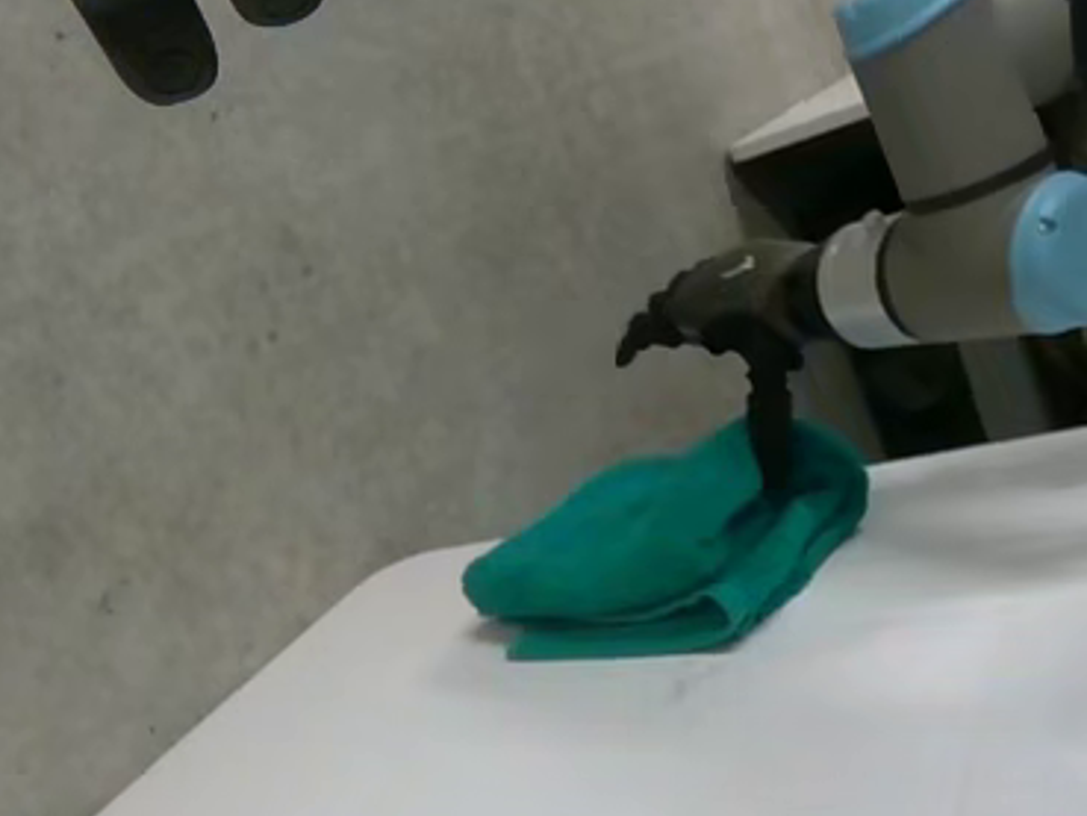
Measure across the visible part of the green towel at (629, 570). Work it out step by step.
Real size ~ 22.8 cm
Edges: (497, 618), (866, 485)
Size in the image = sqrt((866 - 497)**2 + (618 - 485)**2) = 392 px
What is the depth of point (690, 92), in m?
1.72
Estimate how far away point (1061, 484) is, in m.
0.62
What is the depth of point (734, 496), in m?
0.62
